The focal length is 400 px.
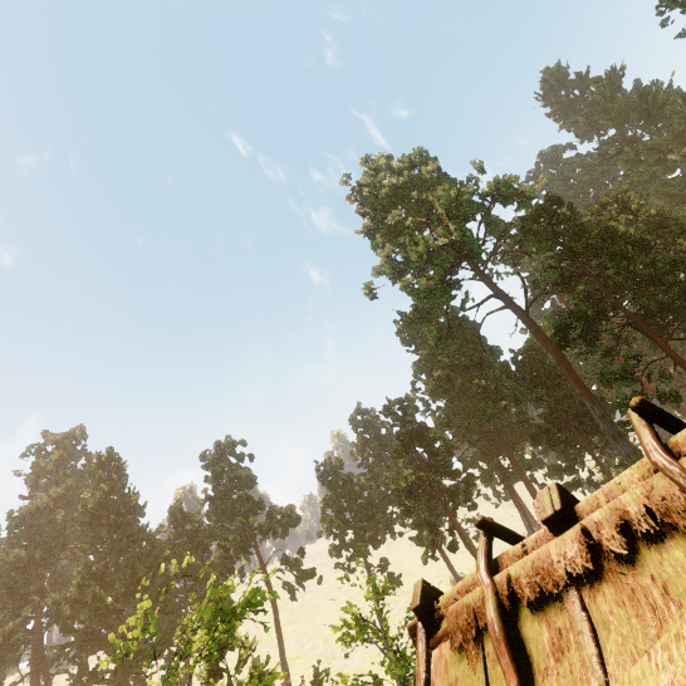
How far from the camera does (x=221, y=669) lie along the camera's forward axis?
25597 mm

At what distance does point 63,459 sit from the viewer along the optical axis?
2263 inches

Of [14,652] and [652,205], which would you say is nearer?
[14,652]

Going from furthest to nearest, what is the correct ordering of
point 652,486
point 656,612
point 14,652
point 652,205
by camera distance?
point 652,205, point 14,652, point 652,486, point 656,612

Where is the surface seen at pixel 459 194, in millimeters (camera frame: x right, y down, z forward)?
(10720, -13736, 35932)

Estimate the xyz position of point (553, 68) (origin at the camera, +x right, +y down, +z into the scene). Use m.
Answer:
(37.59, -49.03, 68.35)

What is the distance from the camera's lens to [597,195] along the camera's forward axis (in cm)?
6790

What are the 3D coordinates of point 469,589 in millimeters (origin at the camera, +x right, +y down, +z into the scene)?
(1337, 2575, 4297)

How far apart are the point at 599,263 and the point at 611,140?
176 ft

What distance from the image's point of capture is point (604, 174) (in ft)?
219

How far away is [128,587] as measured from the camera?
40.0 meters

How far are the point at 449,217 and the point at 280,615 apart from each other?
7526 cm

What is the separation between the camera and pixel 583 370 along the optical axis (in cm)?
4923

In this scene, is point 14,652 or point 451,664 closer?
point 451,664

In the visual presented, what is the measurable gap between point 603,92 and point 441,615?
262 feet

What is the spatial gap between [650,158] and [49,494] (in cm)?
9128

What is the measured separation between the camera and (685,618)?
2505mm

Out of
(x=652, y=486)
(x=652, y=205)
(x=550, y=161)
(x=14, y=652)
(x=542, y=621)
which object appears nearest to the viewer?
(x=652, y=486)

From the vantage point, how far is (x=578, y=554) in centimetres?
326

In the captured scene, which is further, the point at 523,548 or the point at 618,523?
the point at 523,548

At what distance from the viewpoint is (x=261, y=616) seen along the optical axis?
253ft

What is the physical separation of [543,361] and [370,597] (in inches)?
1264

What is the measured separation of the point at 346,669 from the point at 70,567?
3555 cm
